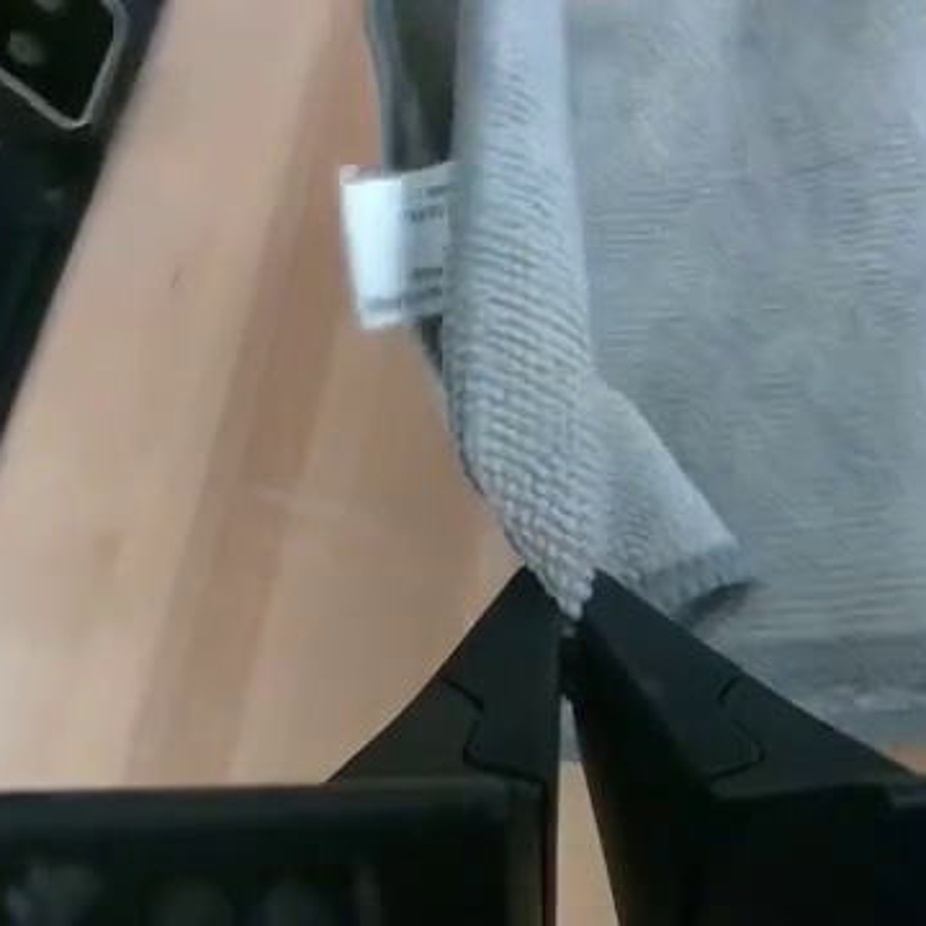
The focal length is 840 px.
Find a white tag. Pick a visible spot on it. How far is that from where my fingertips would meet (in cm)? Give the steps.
Where the fingertips would meet: at (585, 607), depth: about 10.9 cm
White tag: at (392, 204), depth: about 11.5 cm
Forward = object depth - fingertip depth = 11.5 - 10.9 = 0.6 cm
Right of the fingertips: about -2.6 cm
Down from the fingertips: about -5.4 cm
Distance = sqrt(forward^2 + right^2 + down^2) = sqrt(0.6^2 + (-2.6)^2 + (-5.4)^2) = 6.0 cm
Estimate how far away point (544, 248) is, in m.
0.108
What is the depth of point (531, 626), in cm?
8.5
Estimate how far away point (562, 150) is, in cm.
11.7
